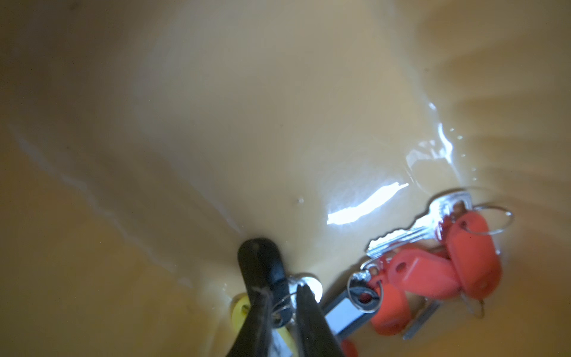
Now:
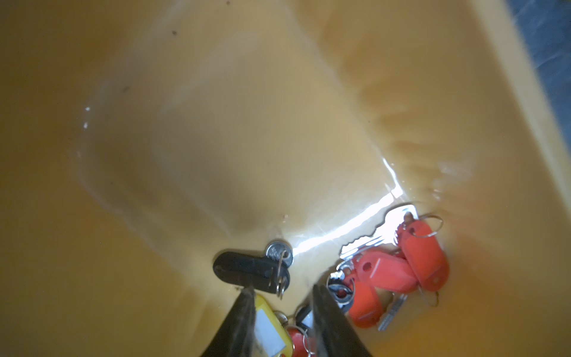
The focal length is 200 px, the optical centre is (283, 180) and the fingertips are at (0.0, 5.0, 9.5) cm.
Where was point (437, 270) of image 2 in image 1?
[486, 274]
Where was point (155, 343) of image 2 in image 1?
out of view
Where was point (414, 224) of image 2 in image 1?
[466, 216]
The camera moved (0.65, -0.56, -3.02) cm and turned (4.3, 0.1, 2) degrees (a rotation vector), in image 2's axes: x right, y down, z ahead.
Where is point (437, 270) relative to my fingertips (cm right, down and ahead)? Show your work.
Match in image 1: (486, 274)
Lens distortion: small
With the camera's turn undone = (486, 274) rotated by (-4.3, -0.1, -2) degrees = (497, 285)
Shift in x = 497 − 437 = 60 px
Pixels from centre = 497 − 283 = 214 px
Depth = (focal length × move right − pixels from centre × move ahead) ÷ shift = (200 × 0.65 − 214 × (-3.02)) ÷ 60 = (130 − (-646.28)) ÷ 60 = 776.28 ÷ 60 = 12.9 cm
Right of the camera ≈ 10.0 cm
Down from the camera ≈ 5.5 cm
From the fingertips = (right, down, depth) − fingertips = (10.0, 5.5, 12.9) − (0.0, 5.0, 9.5) = (10.0, 0.5, 3.4) cm
Is that point where the fingertips would close? no
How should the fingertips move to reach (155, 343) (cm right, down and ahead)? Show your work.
Match in image 1: out of view, so can't triangulate
Estimated depth ≈ 9.5 cm
Right of the camera ≈ -6.1 cm
Down from the camera ≈ 7.3 cm
From the fingertips = (right, down, depth) − fingertips = (-6.1, 7.3, 9.5) − (0.0, 5.0, 9.5) = (-6.1, 2.3, 0.0) cm
Is that point where the fingertips would close? no
